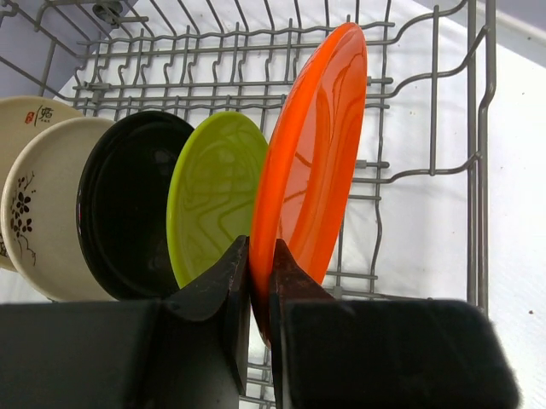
**Checking: how far is the spot at pixel (286, 237) from my camera right now in cm?**
18.3 cm

**I need to know which is nearer the camera, the spot at pixel (41, 296) or the spot at pixel (82, 39).**
the spot at pixel (41, 296)

**What distance separates the spot at pixel (153, 134) from the spot at pixel (335, 15) in cm?**
23.6 cm

